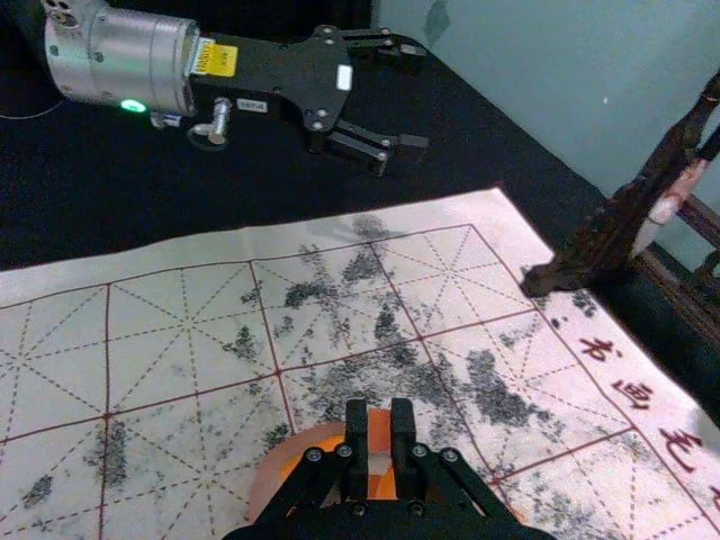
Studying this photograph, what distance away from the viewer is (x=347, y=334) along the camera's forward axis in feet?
0.991

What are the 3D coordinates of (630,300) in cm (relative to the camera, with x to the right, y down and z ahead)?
(21.3, 2.4, 34.4)

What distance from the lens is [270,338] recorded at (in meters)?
0.295

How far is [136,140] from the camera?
441 millimetres

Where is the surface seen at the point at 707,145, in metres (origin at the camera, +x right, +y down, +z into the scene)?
(0.187, -0.067, 0.235)

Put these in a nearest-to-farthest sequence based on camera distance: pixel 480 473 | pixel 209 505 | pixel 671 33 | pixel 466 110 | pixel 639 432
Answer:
1. pixel 209 505
2. pixel 480 473
3. pixel 639 432
4. pixel 671 33
5. pixel 466 110

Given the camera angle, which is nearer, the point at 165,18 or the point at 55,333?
the point at 165,18

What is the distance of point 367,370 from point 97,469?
0.158 metres

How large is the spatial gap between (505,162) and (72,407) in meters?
0.436

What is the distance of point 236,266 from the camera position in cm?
33.6

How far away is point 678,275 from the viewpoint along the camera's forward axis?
0.912 ft

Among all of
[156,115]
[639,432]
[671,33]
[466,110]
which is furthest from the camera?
[466,110]

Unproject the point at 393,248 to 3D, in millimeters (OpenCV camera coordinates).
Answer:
(30, -18, 367)

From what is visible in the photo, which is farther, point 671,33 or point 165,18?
point 671,33

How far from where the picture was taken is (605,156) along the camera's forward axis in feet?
1.434

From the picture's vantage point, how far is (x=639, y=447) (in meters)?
0.259

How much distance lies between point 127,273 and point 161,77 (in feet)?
0.471

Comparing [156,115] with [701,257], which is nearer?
[156,115]

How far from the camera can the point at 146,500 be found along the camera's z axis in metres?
0.222

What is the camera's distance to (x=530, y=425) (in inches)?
10.47

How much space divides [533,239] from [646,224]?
0.117 m

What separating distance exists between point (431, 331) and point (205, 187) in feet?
0.785

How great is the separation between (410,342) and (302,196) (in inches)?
6.94
